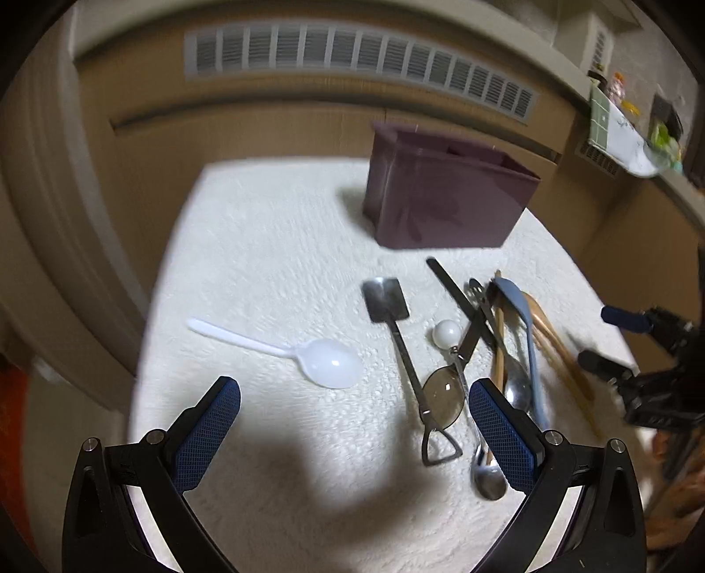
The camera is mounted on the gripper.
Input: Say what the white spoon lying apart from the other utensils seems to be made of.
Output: White plastic
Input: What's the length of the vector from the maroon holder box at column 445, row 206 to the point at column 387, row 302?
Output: About 10.5 cm
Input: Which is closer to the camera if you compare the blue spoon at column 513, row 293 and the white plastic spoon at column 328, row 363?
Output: The white plastic spoon
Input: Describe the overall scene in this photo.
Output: A table with a white textured covering stands in a kitchen-like room, with a scattered group of spoons and other utensils and an empty-looking maroon box on it. Dark gripper fingers with blue pads reach in from the bottom, and another dark gripper is visible at the right. Behind the table are brown cabinet panels with a long vent and a cluttered counter.
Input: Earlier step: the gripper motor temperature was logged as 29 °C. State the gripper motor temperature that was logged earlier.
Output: The gripper motor temperature was logged as 29 °C.
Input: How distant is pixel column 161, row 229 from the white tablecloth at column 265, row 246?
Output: About 33.1 cm
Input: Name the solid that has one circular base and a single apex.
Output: A cone
